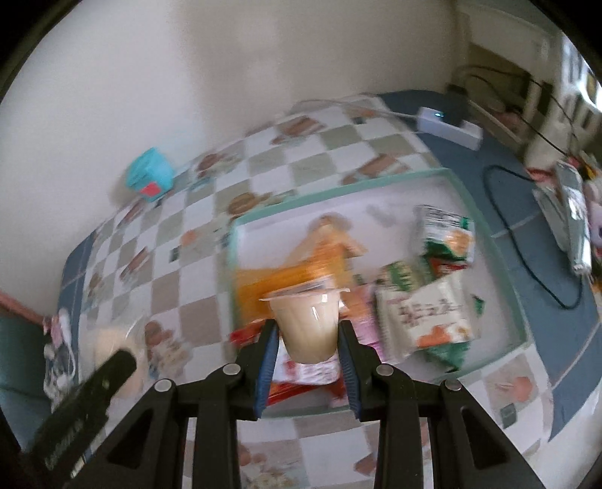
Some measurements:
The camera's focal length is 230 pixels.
Taking point (318, 301) as the reference, point (448, 301) is farther away by 62 mm.
The range from the camera to point (387, 336) is 178 mm.
The camera is separated from point (328, 239) by 222 mm.
Relative to the camera, point (380, 141) sits at a depth of 320 mm.
